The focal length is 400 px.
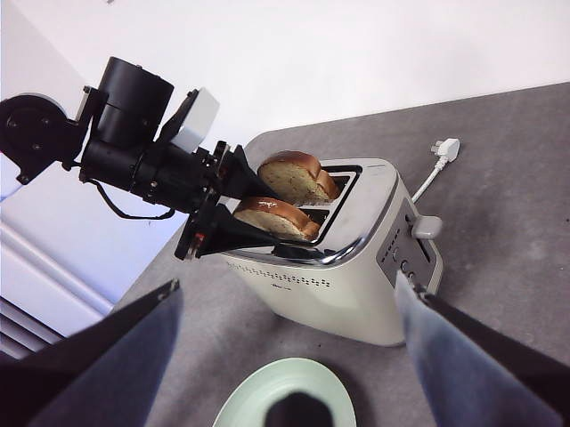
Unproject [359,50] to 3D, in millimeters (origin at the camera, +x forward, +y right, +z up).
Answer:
(818, 136, 329)

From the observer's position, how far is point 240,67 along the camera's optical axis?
1014 mm

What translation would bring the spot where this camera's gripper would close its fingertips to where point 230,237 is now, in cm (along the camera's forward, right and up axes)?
(25.8, -6.0, 0.1)

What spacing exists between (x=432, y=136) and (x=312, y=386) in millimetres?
496

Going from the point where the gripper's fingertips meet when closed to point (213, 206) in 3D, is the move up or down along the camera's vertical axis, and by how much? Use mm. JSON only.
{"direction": "up", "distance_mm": 31}

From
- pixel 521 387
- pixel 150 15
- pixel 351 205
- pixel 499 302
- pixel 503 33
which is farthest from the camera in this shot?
pixel 150 15

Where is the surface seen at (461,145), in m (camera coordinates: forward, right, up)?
(0.689, 0.290, 0.114)

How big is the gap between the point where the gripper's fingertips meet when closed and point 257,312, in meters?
0.54

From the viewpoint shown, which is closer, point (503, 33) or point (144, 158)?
point (144, 158)

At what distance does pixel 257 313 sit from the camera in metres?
0.65

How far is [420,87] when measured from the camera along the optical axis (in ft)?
2.68

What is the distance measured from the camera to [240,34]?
928 millimetres

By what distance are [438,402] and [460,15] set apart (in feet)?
2.36

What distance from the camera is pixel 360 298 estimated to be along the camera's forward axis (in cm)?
41.5

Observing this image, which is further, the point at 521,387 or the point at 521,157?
the point at 521,157

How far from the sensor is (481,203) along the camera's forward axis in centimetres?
57.9

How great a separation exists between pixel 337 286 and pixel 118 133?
0.25 metres

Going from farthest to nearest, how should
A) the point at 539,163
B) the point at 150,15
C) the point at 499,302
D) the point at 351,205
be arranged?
the point at 150,15 → the point at 539,163 → the point at 499,302 → the point at 351,205

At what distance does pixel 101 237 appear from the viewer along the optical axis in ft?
4.56

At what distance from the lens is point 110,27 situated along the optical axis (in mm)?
1116

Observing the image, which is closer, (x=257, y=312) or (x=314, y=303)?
(x=314, y=303)

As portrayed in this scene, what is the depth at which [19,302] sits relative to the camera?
4.045ft

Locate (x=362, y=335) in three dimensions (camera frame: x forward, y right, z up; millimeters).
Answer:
(481, 85, -148)

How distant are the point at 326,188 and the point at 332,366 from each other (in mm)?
229

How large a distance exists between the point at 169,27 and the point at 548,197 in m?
0.92

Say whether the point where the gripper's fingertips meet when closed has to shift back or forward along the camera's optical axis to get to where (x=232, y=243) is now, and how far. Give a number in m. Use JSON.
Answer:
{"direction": "forward", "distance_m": 0.263}

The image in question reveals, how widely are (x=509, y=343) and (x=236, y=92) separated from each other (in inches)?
42.66
